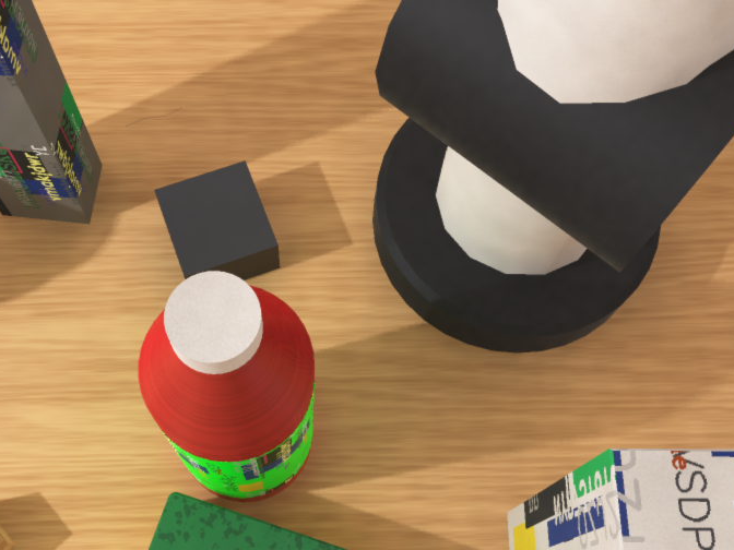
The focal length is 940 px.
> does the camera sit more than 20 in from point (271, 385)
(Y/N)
N.
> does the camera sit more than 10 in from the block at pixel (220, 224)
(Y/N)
Y.
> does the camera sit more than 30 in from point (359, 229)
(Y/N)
N.
